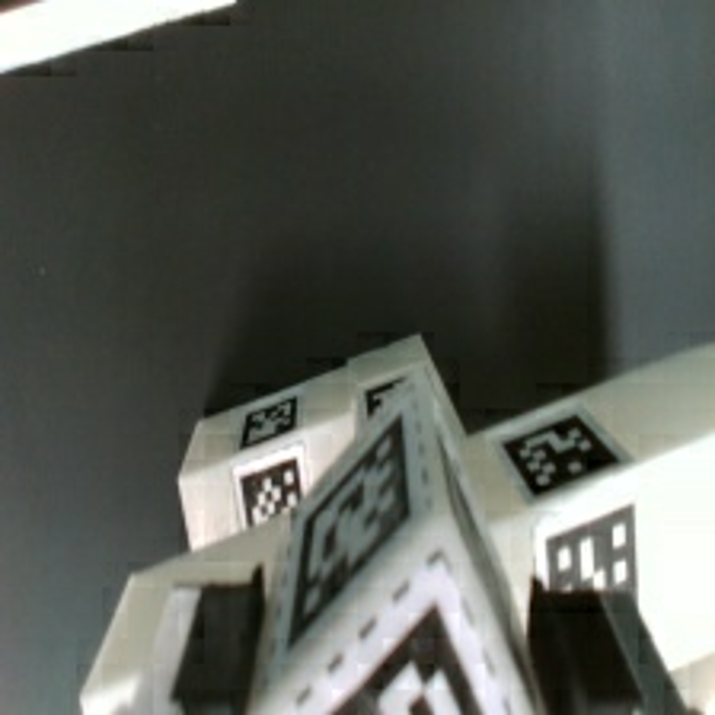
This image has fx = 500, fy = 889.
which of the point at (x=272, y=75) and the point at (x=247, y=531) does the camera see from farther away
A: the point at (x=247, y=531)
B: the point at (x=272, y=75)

B: the point at (x=272, y=75)

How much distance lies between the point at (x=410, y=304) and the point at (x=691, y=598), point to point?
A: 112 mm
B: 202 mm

A: 112 mm

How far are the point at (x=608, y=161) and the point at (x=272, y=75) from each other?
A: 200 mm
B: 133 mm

B: 133 mm

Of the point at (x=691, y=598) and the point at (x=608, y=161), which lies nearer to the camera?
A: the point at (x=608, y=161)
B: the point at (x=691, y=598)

B: the point at (x=691, y=598)

